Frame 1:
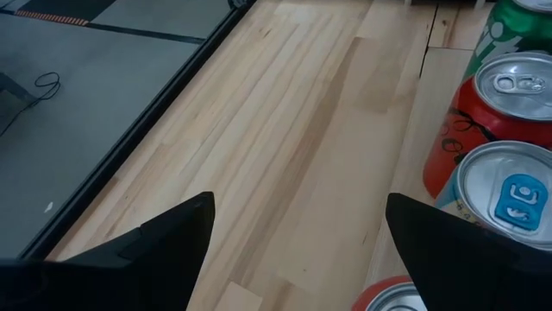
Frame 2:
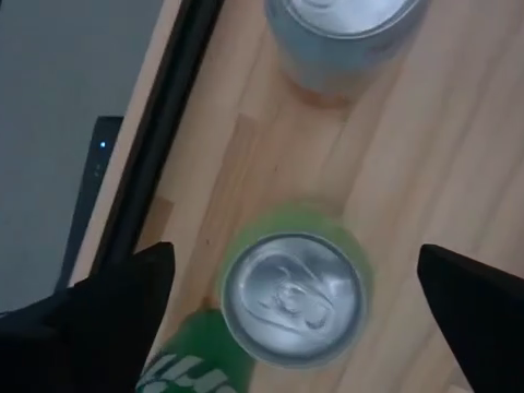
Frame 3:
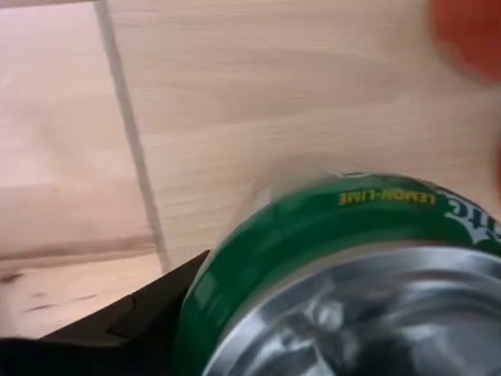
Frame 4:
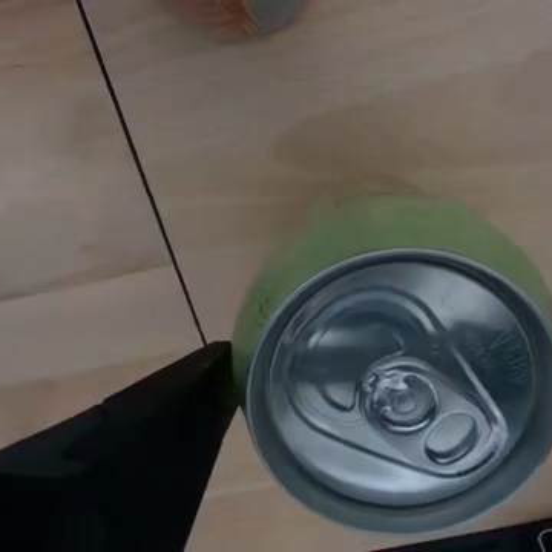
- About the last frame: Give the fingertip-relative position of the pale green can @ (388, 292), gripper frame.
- left by 0.3 cm; up by 2.4 cm; back by 1.7 cm
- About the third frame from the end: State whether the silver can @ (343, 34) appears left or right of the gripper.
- right
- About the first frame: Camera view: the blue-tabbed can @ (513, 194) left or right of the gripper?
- right
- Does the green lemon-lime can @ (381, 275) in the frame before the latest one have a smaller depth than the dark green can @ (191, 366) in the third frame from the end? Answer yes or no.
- yes
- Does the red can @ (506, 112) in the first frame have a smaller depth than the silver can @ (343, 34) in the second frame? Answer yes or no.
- no
